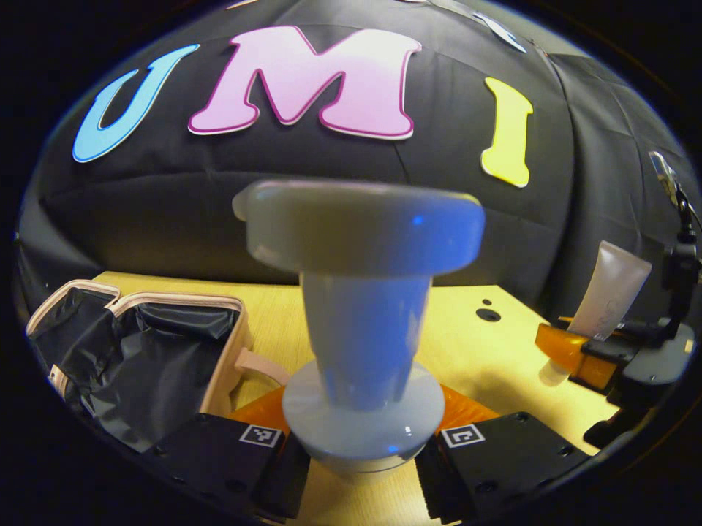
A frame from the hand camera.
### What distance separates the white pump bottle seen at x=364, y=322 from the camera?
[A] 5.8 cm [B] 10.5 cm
A

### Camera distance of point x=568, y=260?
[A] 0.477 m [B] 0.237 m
A

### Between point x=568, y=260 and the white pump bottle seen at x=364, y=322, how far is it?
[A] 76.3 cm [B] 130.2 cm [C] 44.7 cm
A

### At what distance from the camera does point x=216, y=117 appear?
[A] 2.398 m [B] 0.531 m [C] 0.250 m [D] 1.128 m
C

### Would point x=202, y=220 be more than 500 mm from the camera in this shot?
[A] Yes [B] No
B

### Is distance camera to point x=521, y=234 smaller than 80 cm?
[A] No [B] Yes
B

